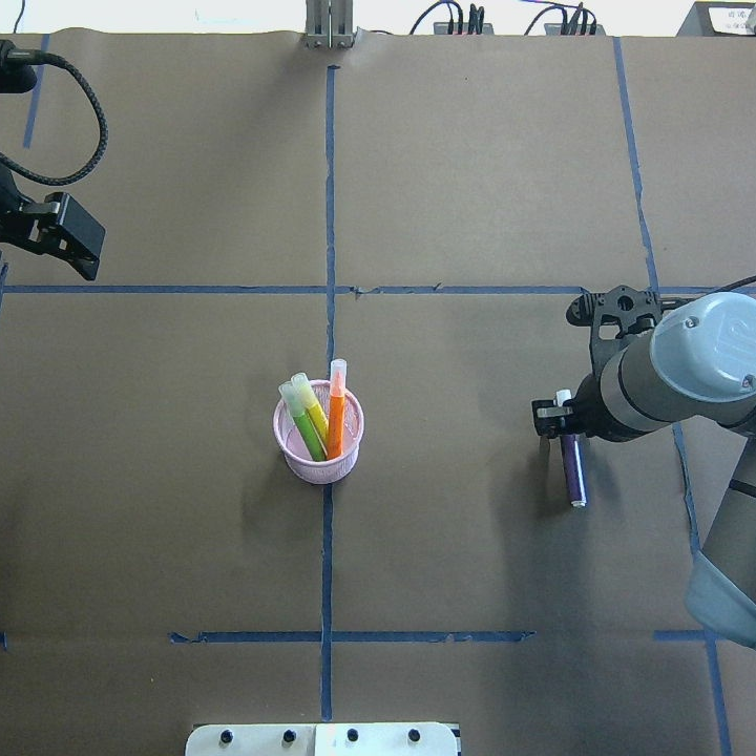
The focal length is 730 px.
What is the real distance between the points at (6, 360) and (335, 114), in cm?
52.4
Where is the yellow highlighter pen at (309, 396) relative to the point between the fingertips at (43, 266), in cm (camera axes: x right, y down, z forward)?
22.5, 11.6, 11.1
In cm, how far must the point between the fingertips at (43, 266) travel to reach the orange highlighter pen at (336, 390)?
29.4
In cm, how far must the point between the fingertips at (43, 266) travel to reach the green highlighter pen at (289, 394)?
25.5
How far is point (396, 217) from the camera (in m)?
0.939
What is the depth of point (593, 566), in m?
0.786
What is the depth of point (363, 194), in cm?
94.5
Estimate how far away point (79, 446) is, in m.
0.825
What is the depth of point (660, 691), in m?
0.739
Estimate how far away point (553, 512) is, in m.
0.801
